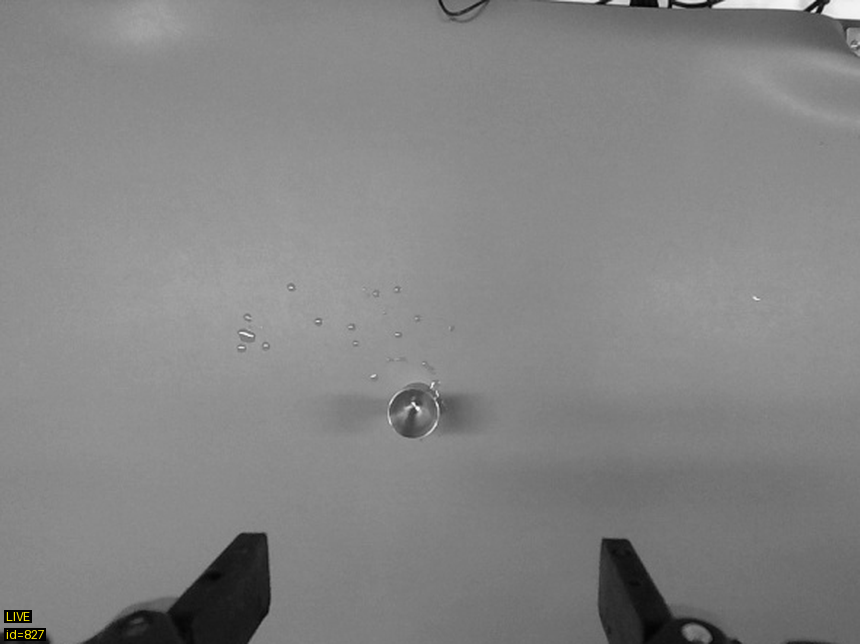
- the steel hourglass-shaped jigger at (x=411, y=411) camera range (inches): 21.0
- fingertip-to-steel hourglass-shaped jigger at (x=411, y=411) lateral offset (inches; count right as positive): -1.8
